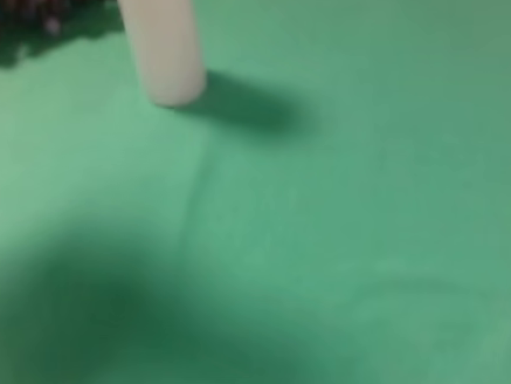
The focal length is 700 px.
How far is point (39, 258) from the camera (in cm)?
44.1
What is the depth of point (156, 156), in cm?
49.3
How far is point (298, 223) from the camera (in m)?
0.446
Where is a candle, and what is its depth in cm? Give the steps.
Pixel: (157, 9)
Edge pixels: (130, 45), (196, 32)
Size in pixels = √((196 - 130)² + (45 - 32)²) = 67 px
True size ≈ 4.6 cm
Depth = focal length · true size / size in pixels = 700 · 4.6 / 67 = 48.1 cm
